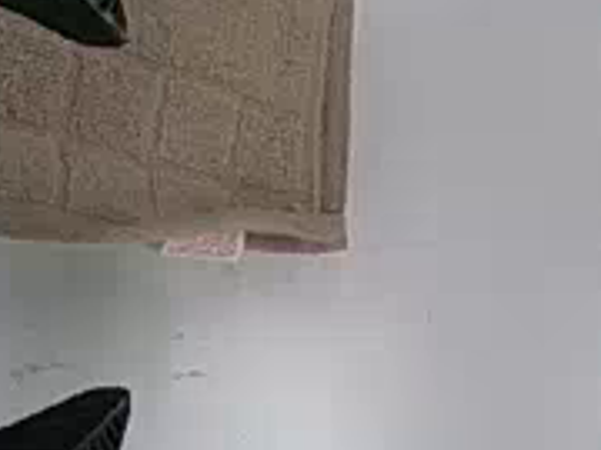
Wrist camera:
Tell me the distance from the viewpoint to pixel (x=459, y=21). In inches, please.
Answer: The z-distance from the camera to pixel (x=459, y=21) is 13.5in.
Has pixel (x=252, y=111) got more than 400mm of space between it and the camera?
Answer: no
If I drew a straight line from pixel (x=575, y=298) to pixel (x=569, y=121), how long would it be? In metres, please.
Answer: A string stretched from pixel (x=575, y=298) to pixel (x=569, y=121) would measure 0.098m.
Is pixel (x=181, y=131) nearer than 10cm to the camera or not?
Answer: no
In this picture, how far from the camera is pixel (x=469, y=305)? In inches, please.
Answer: Measured from the camera, pixel (x=469, y=305) is 13.4in away.
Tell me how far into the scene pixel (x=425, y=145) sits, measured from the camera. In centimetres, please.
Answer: Pixel (x=425, y=145) has a depth from the camera of 32.9cm.
